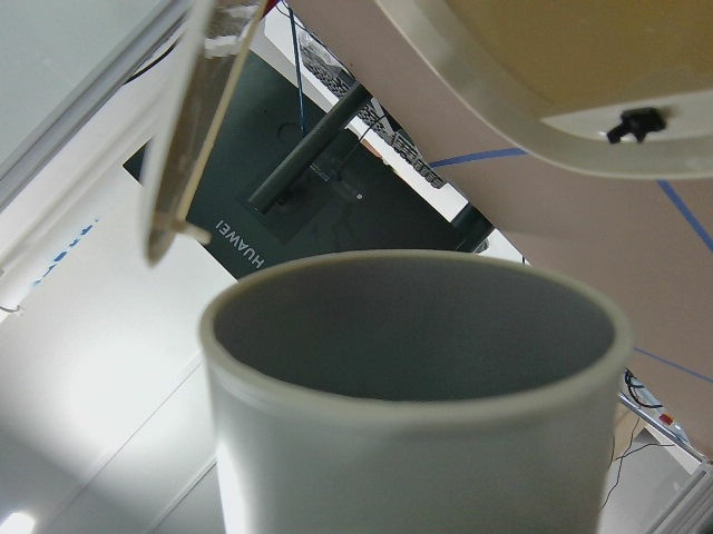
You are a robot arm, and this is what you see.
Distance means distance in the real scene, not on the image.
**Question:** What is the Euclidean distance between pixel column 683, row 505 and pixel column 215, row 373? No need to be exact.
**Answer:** The distance is about 112 centimeters.

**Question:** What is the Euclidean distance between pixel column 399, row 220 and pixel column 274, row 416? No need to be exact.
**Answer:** The distance is about 79 centimeters.

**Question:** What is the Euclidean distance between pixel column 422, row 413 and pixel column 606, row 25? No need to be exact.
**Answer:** The distance is about 15 centimeters.

